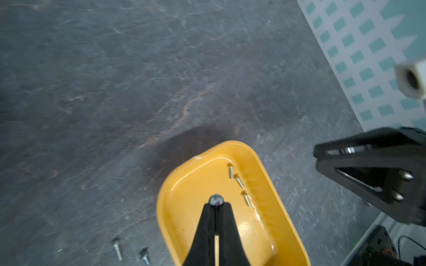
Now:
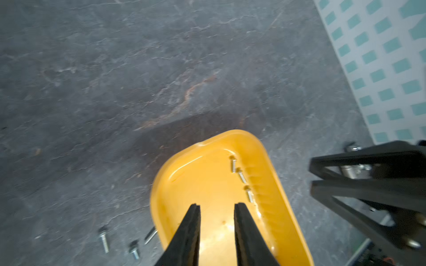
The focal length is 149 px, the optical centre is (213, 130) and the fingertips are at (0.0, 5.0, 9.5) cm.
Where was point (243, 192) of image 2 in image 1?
[241, 196]
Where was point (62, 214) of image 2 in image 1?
[79, 228]
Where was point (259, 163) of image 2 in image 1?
[254, 168]
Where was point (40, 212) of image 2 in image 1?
[60, 228]
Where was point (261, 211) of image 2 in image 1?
[259, 213]
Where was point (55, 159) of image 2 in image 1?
[70, 180]
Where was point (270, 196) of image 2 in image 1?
[266, 198]
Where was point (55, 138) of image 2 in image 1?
[70, 161]
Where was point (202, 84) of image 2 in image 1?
[198, 99]
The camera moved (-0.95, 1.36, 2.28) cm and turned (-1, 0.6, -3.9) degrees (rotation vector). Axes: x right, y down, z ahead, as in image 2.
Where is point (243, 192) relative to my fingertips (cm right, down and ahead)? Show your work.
Match in image 1: (241, 196)
Lens distortion: small
With the camera's turn undone = (241, 196) rotated by (1, -0.6, 3.9) degrees = (235, 194)
Disparity in x = 235 - 243 = -8 px, too small to triangulate
Depth by eye ≈ 26.4 cm
Right of the camera ≈ 5.3 cm
Down from the camera ≈ 10.3 cm
From the fingertips = (right, down, depth) - fingertips = (5.3, 10.3, 26.4) - (0.0, 5.0, 9.5) = (5.3, 5.3, 16.9) cm
Between the fingers? no
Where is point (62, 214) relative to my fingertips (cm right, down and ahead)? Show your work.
Match in image 1: (79, 228)
Lens distortion: small
With the camera's turn undone = (79, 228) rotated by (1, -0.6, 3.9) degrees = (71, 216)
Disparity in x = 71 - 62 = 9 px, too small to triangulate
Depth by eye ≈ 18.0 cm
Right of the camera ≈ -18.4 cm
Down from the camera ≈ 9.6 cm
From the fingertips = (right, down, depth) - fingertips = (-18.4, 9.6, 18.0) - (0.0, 5.0, 9.5) = (-18.4, 4.6, 8.5) cm
Between the fingers? no
